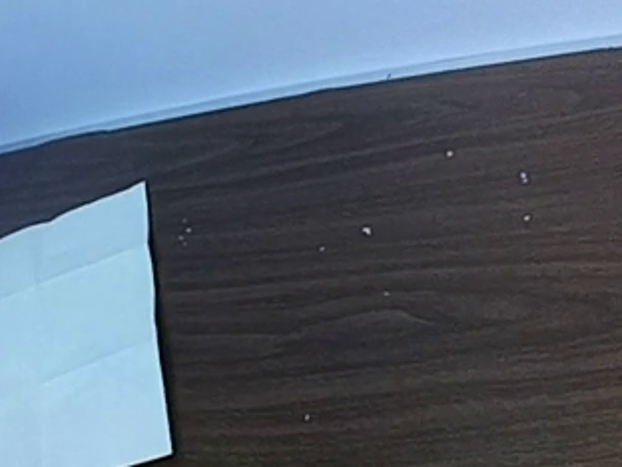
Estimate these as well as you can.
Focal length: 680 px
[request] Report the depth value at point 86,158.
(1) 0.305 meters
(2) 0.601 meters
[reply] (2)
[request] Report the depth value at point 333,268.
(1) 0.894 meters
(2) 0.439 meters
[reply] (2)
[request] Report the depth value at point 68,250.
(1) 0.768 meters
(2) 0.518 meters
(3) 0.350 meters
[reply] (2)
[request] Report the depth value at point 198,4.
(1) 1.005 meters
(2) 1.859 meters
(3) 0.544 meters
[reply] (3)
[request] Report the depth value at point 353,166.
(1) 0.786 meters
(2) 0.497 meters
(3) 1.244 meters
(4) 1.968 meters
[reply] (2)
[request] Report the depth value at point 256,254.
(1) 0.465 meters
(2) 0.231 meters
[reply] (1)
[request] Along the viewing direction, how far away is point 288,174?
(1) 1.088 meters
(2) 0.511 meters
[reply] (2)
